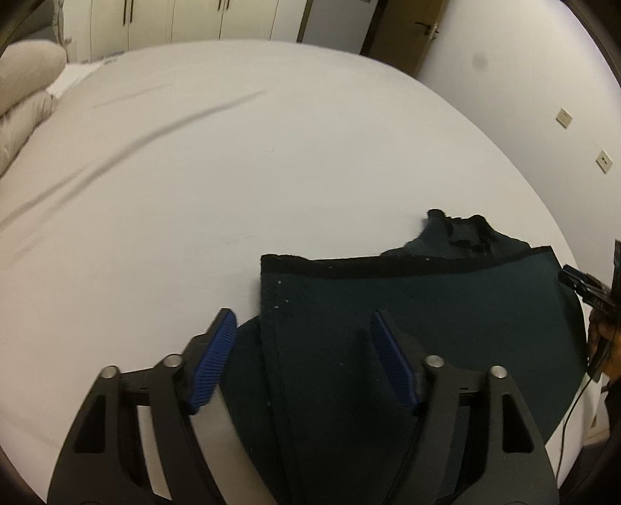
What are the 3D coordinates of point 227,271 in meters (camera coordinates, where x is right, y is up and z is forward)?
(-0.044, -0.010, 0.129)

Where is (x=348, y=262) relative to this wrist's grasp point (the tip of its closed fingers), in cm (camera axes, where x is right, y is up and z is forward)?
(2.6, 3.0, 1.3)

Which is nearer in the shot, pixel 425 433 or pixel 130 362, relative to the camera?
pixel 425 433

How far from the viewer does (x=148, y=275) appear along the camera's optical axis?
116 millimetres

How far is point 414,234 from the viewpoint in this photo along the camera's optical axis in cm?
17.7

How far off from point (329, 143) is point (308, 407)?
8.93 inches

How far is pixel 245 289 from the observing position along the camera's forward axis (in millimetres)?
127

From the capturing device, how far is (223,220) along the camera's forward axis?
0.487 ft

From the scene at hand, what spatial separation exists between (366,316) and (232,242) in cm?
9.0

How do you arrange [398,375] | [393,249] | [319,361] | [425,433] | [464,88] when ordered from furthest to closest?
[464,88], [393,249], [319,361], [398,375], [425,433]

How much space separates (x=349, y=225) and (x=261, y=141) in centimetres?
12.0

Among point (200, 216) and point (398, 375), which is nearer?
point (398, 375)

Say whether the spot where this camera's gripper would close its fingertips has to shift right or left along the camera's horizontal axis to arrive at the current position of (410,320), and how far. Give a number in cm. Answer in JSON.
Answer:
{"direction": "right", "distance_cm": 6.4}

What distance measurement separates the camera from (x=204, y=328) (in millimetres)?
109

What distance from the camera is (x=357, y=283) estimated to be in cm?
14.2

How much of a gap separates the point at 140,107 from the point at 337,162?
0.940 feet

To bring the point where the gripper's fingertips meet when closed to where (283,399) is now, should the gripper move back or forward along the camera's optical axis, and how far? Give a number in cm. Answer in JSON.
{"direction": "back", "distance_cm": 3.5}

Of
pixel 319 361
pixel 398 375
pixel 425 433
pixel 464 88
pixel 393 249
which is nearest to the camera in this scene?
pixel 425 433

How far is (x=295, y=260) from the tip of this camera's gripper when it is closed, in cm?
3.3

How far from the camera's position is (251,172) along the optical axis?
17.9 centimetres

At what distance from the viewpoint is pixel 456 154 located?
0.31 metres

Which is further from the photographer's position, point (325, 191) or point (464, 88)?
point (464, 88)

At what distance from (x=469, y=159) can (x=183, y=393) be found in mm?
458

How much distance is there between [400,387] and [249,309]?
3.28 inches

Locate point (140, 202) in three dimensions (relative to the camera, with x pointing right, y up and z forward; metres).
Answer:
(-0.122, 0.038, 0.143)

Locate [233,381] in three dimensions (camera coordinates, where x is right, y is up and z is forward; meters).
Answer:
(-0.035, -0.061, 0.099)

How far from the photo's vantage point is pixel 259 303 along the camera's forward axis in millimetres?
125
